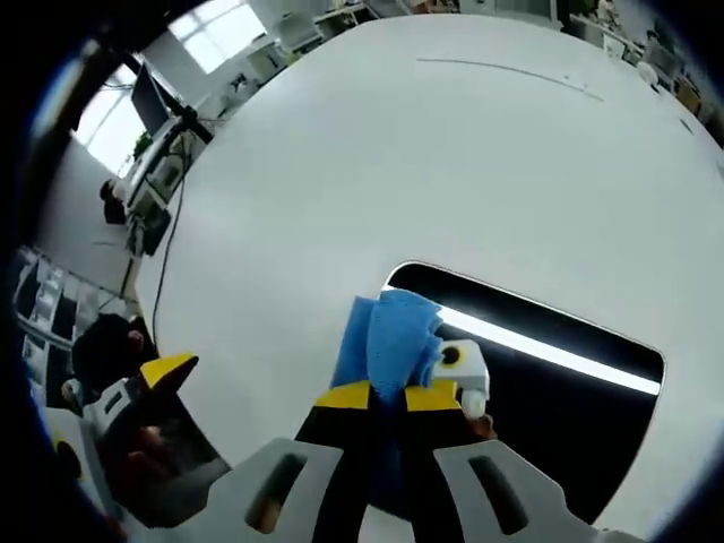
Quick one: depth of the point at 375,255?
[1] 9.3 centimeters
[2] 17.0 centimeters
2
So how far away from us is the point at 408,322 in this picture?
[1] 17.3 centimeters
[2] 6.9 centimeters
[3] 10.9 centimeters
3
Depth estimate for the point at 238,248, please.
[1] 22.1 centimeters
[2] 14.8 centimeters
1
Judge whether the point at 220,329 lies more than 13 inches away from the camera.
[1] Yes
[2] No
2
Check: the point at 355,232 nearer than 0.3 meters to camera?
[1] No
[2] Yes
2
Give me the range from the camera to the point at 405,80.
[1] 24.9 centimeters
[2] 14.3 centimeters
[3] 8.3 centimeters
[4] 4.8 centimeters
1
